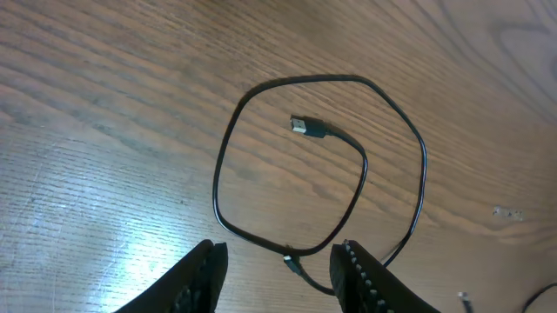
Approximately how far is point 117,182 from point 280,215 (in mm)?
147

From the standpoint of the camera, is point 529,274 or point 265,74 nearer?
point 265,74

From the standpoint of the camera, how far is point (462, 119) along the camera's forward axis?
0.344 m

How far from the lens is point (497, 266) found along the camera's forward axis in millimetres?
454

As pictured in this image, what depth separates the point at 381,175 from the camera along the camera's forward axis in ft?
1.042

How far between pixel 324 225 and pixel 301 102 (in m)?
0.135

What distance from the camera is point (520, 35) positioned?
13.64 inches

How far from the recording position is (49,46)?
186 mm

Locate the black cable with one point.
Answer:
[365,174]

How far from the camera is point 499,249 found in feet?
1.454

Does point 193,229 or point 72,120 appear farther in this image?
point 193,229

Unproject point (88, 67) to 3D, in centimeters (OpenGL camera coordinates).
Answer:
(-13.5, 6.3, -19.6)

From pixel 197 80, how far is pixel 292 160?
0.111 metres

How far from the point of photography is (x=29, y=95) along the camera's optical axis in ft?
0.618

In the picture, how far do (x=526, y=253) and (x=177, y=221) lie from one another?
0.567 m

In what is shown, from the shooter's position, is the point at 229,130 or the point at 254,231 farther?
the point at 254,231

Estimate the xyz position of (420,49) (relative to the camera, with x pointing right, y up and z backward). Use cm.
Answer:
(14.8, 11.4, -29.7)

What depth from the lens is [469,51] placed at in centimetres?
32.2
